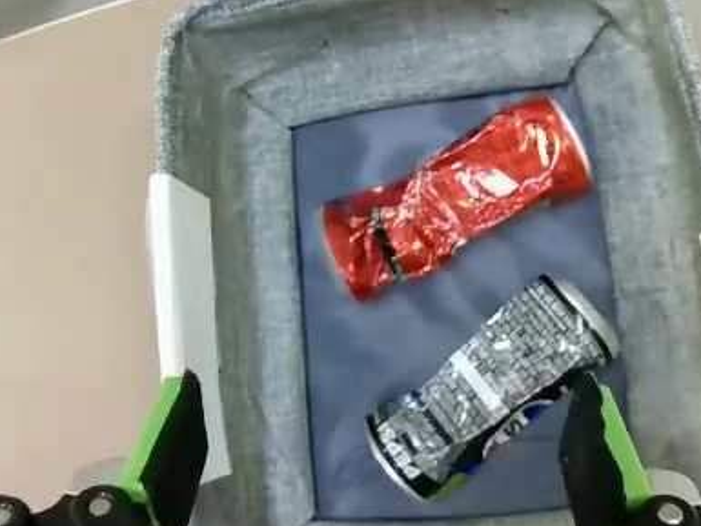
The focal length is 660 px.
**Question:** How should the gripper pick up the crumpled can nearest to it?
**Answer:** Close the fingers gently across the can's narrow middle, since its crushed sides could give way further.

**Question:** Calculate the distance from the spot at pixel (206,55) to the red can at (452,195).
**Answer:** 13.1 centimeters

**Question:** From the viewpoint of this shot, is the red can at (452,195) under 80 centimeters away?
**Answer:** yep

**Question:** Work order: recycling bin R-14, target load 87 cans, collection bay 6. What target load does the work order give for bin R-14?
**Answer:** The work order gives a target load of 87 cans.

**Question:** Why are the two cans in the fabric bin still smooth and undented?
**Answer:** They aren't smooth and undented; both cans are visibly crumpled.

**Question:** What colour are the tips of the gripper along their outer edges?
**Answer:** The outer edges of the gripper's fingers are bright green.

